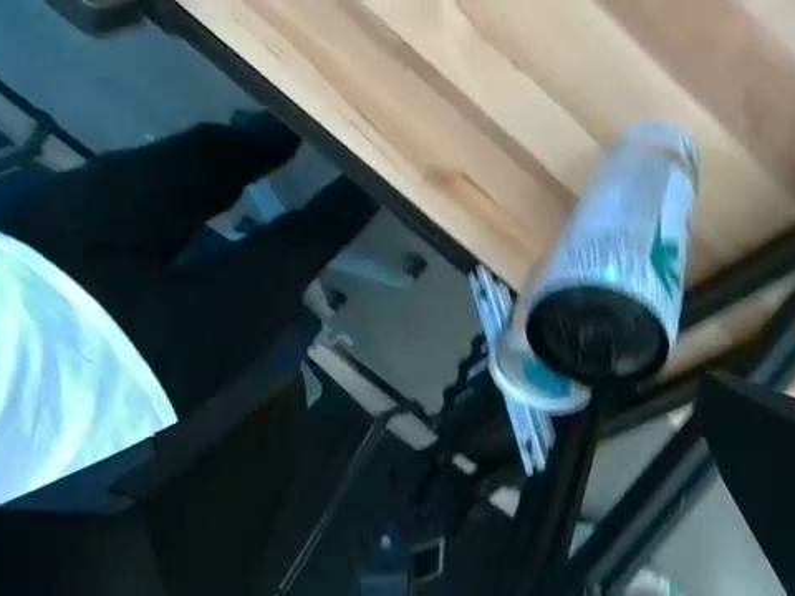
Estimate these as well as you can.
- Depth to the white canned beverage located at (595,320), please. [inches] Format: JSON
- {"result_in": 7.9}
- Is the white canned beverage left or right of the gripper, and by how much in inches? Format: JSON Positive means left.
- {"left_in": -1.5}
